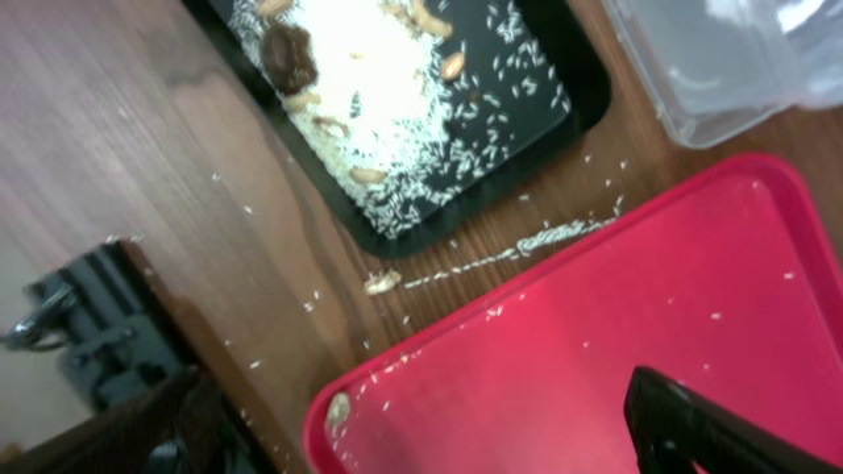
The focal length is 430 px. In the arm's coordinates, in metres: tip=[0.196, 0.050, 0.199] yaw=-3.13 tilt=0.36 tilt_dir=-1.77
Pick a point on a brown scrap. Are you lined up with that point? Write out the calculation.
Brown scrap: at (382, 279)
Where the gripper would land: (398, 256)
Error right in the image ≈ -0.011 m
Error up in the image ≈ -0.019 m
Image right, in the arm's axes = (cos(yaw), sin(yaw)) = (cos(-3.13), sin(-3.13)) = (-1.000, -0.012)
Image up, in the arm's axes = (-sin(yaw), cos(yaw)) = (0.012, -1.000)
Move = error right · image right + error up · image up = -0.011 · (-1.000, -0.012) + (-0.019) · (0.012, -1.000) = (0.011, 0.019) m
New position = tip + move = (0.196, 0.050) + (0.011, 0.019) = (0.207, 0.069) m
Length of the move = √(0.011² + 0.019²) = 0.022 m
Lined up (within 0.02 m)? 0.022 ≥ 0.02, so no
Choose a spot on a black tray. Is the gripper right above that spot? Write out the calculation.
Black tray: at (553, 119)
Where the gripper would land: (398, 256)
Error right in the image ≈ 0.109 m
Error up in the image ≈ 0.096 m
Image right, in the arm's axes = (cos(yaw), sin(yaw)) = (cos(-3.13), sin(-3.13)) = (-1.000, -0.012)
Image up, in the arm's axes = (-sin(yaw), cos(yaw)) = (0.012, -1.000)
Move = error right · image right + error up · image up = 0.109 · (-1.000, -0.012) + 0.096 · (0.012, -1.000) = (-0.108, -0.097) m
New position = tip + move = (0.196, 0.050) + (-0.108, -0.097) = (0.088, -0.047) m
Length of the move = √((-0.108)² + (-0.097)²) = 0.145 m
Lined up (within 0.02 m)? 0.145 ≥ 0.02, so no
